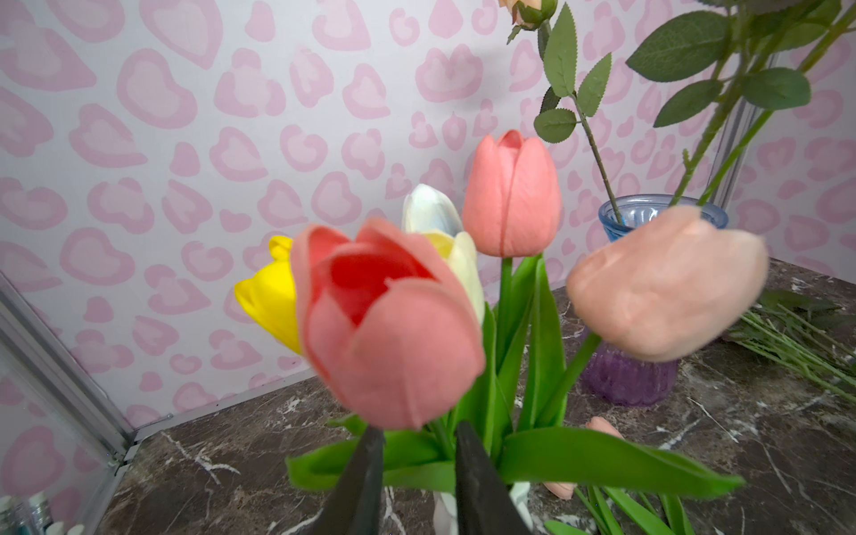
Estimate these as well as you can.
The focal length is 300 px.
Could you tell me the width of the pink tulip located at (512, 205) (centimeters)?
about 3.2 cm

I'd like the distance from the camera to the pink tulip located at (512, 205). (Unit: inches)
about 3.9 in

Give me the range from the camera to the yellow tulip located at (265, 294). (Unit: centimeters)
about 8.9 cm

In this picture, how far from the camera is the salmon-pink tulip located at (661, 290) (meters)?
about 0.080 m

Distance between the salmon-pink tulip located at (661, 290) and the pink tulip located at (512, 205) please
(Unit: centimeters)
about 4.6 cm

